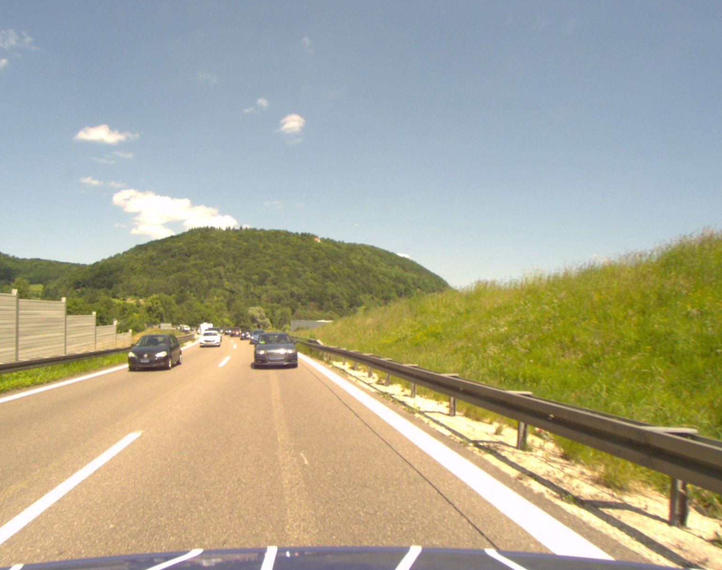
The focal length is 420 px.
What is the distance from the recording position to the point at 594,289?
14362mm

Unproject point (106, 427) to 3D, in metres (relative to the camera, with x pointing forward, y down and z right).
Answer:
(6.48, 2.48, -4.47)

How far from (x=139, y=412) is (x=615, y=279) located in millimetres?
13158

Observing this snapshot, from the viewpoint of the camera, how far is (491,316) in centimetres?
1823

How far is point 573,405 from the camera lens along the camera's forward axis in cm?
756

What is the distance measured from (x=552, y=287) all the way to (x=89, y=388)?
649 inches

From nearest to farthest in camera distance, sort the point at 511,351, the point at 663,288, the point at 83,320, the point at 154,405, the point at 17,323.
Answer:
1. the point at 154,405
2. the point at 663,288
3. the point at 511,351
4. the point at 17,323
5. the point at 83,320

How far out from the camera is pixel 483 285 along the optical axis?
23700 millimetres

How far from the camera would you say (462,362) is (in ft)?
41.6

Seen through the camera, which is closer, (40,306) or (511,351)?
(511,351)

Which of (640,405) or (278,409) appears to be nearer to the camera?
(640,405)

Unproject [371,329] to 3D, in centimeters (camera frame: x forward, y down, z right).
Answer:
(2802, 292, 39)

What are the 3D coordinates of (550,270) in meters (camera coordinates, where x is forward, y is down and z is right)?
(19.90, -0.46, 7.47)

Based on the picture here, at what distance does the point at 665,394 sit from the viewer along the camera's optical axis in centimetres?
778

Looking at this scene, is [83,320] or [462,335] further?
[83,320]

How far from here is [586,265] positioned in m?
18.5

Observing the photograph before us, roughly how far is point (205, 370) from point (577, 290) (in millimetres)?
13315

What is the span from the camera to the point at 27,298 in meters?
14.0

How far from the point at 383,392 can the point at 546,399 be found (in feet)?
12.9

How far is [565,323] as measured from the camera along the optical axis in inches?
498

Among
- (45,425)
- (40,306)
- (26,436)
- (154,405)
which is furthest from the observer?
(40,306)

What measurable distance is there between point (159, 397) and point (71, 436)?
378 centimetres

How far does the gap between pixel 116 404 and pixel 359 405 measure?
557cm
